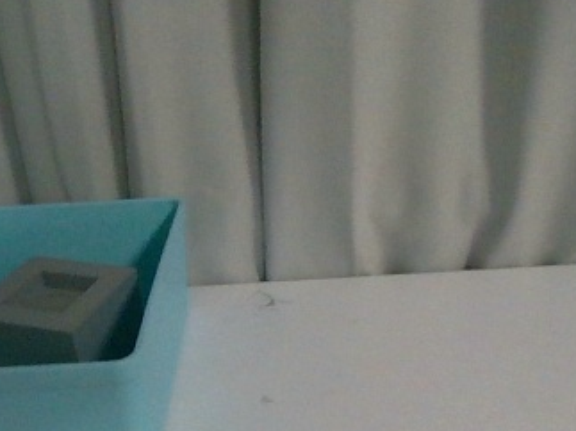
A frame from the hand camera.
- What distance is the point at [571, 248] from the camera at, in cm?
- About 68.3 cm.
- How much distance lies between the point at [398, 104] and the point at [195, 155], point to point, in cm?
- The distance is about 17.9 cm.
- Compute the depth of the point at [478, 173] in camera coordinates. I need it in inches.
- About 25.7 in from the camera.
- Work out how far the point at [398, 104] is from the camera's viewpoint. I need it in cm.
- It's about 61.1 cm away.
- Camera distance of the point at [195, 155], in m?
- Around 0.627 m.
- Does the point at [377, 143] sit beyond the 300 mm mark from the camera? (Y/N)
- Y
